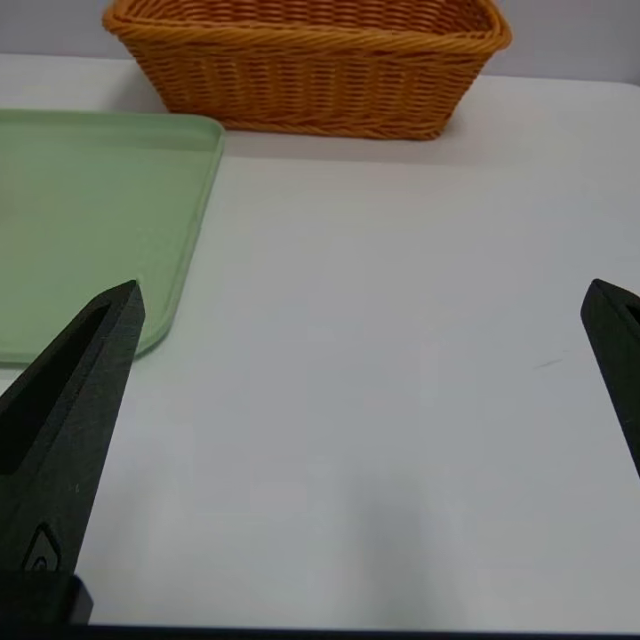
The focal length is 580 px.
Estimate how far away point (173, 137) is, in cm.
45.4
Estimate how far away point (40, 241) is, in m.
0.349
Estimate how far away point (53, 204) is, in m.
0.377
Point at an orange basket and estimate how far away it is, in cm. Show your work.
Location: (324, 68)
Endpoints: (142, 69), (480, 69)
Size in pixels = 480 - 142 = 338 px
Physical size: about 25.0 cm
Distance = focal length * physical size / size in pixels = 580 * 25.0 / 338 = 42.9 cm
